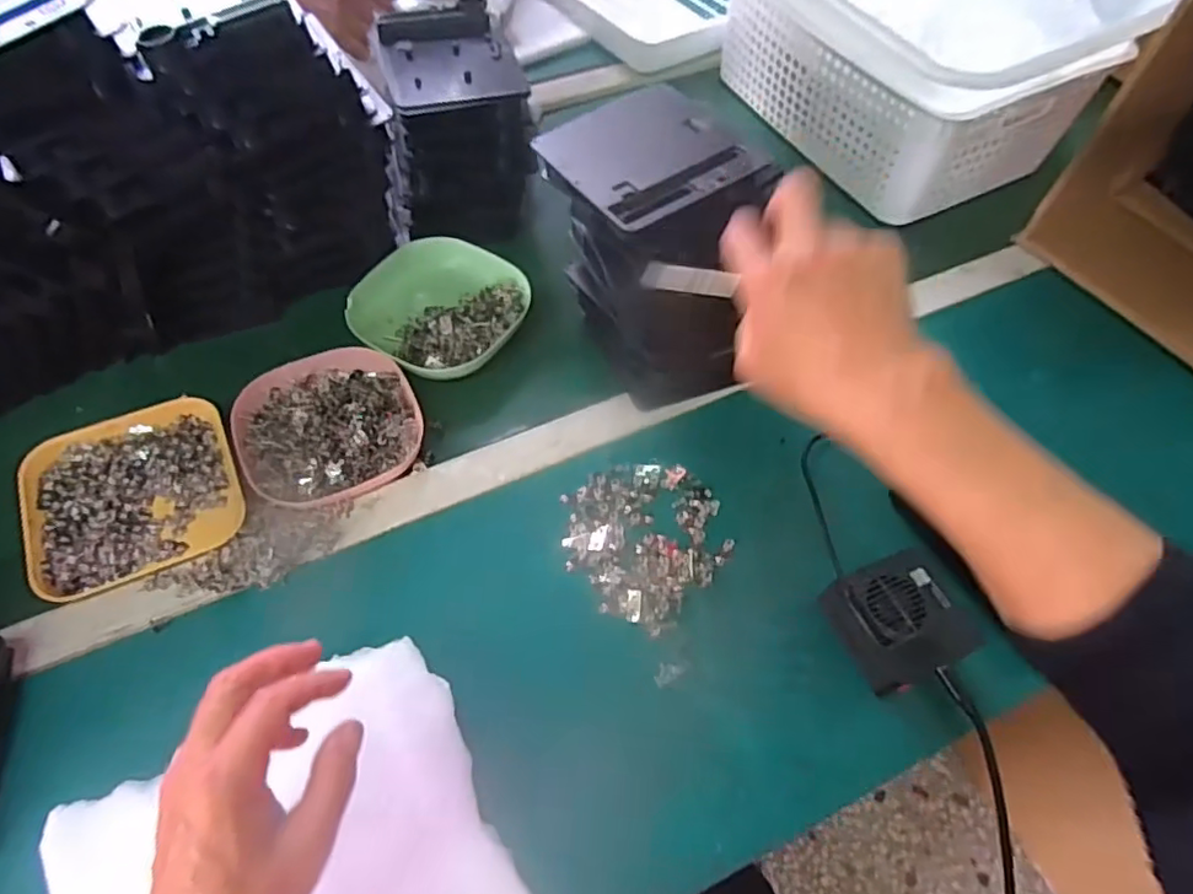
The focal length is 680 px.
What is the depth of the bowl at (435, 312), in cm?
61.2
